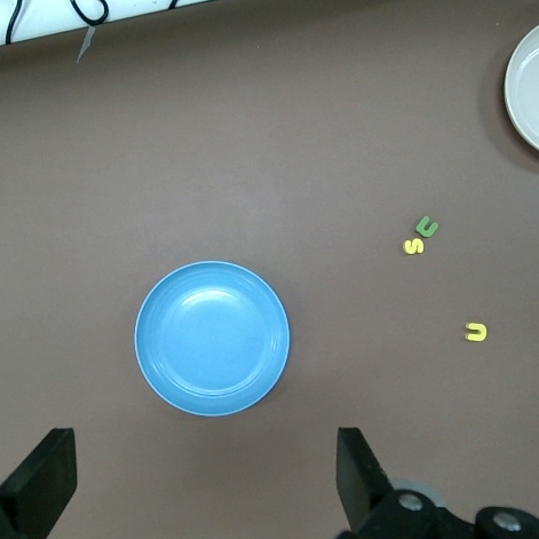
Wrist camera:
The estimated width of the blue plate is 19.7 cm.
By my estimate, the blue plate is 58.3 cm from the camera.
